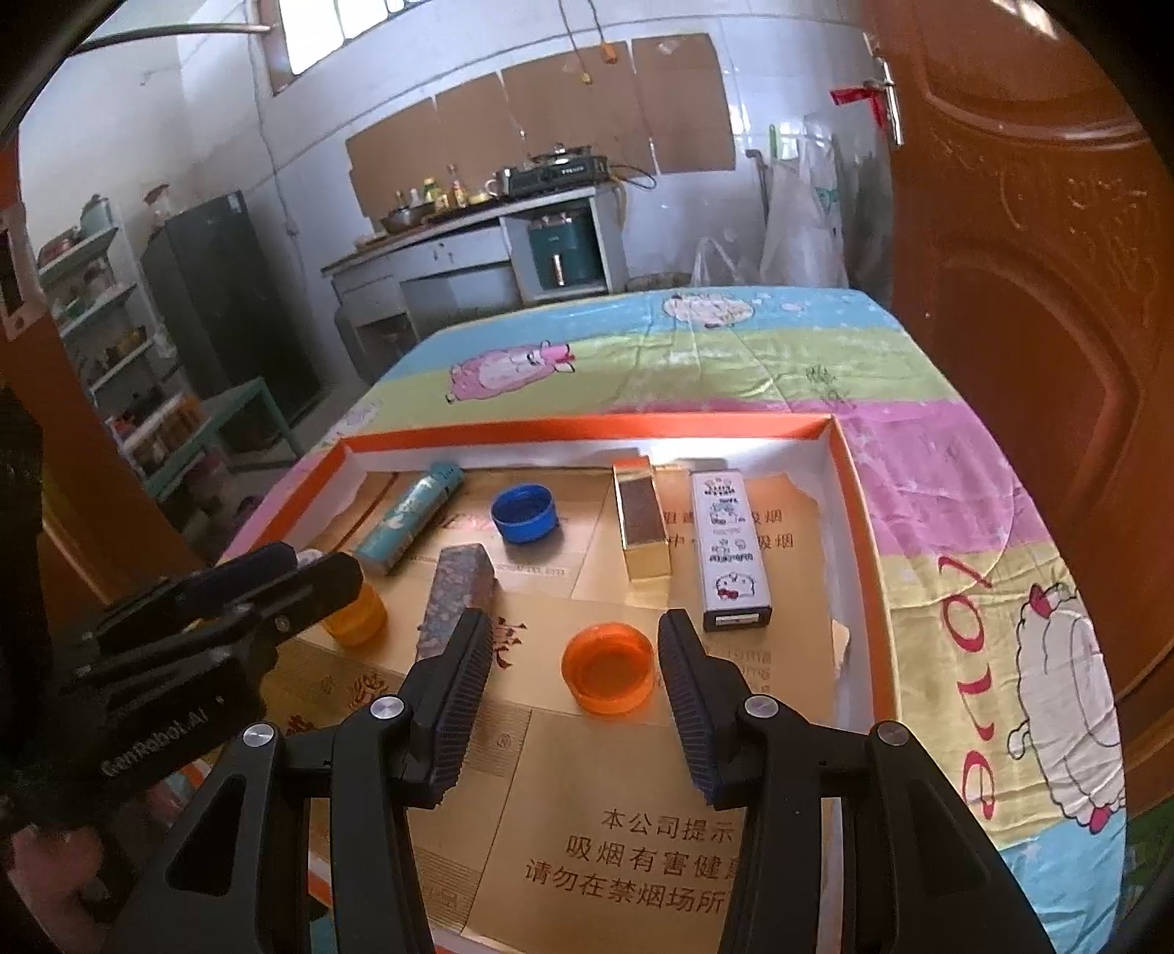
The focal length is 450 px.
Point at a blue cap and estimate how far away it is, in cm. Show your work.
Pixel: (523, 514)
Edge pixels: (494, 521), (554, 506)
Size in pixels = √((554 - 494)² + (521 - 506)²) = 62 px
Real size ≈ 3.0 cm
Depth = focal length · real size / size in pixels = 450 · 3.0 / 62 = 21.8 cm
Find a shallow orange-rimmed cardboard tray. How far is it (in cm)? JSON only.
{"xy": [523, 859], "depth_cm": 10.7}
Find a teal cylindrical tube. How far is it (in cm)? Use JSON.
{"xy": [401, 525], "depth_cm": 21.9}
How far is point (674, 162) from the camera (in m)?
1.433
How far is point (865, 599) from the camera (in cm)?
12.7
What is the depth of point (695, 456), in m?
0.215
